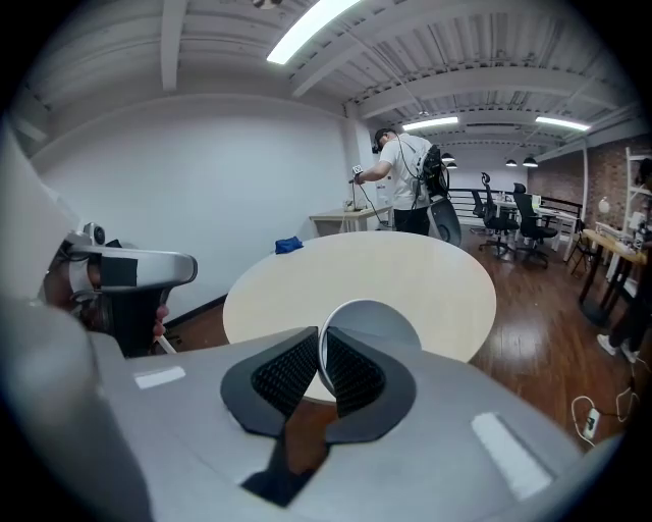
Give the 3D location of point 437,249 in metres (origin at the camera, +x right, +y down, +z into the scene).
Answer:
(0.464, -0.033, 0.569)

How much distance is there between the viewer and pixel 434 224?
0.97 m

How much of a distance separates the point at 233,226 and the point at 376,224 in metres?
2.60

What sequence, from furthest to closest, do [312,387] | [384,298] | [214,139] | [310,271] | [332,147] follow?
[332,147] > [214,139] > [310,271] > [384,298] > [312,387]

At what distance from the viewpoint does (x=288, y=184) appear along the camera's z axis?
1931mm

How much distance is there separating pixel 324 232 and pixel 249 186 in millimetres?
1327

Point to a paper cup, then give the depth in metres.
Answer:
[380,325], 0.123 metres

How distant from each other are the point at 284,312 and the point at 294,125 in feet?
8.07

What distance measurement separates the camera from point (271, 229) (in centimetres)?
190.5

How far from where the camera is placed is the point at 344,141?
241.0 cm

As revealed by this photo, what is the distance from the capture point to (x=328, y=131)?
2137mm

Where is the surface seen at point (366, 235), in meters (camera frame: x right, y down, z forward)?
(0.231, -0.134, 0.903)

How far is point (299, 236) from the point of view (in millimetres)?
2200

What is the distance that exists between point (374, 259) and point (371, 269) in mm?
84

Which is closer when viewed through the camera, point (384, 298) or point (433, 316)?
point (433, 316)

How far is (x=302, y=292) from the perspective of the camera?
17.71 inches

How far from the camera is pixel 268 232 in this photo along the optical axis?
1.89 metres

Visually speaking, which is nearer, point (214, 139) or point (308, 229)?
point (214, 139)
